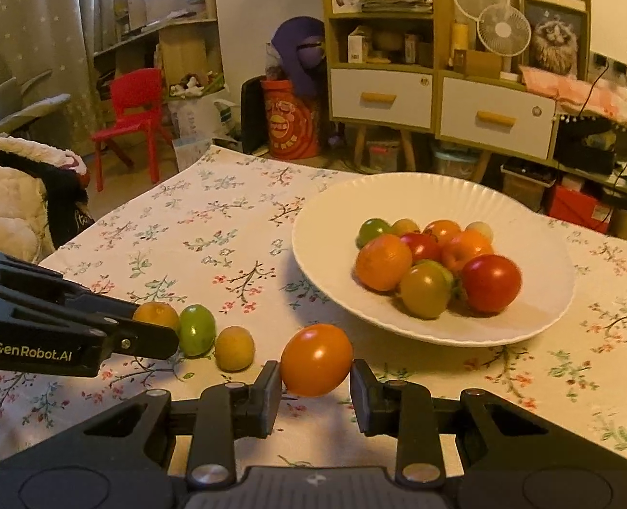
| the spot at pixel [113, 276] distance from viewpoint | 29.7 centimeters |
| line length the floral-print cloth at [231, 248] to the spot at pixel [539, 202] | 107.7 centimeters |
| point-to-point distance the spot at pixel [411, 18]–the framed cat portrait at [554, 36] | 51.8 centimeters |
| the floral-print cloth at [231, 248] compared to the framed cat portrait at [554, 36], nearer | the floral-print cloth |
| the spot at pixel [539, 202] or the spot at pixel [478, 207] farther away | the spot at pixel [539, 202] |
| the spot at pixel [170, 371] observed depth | 20.9 centimeters |
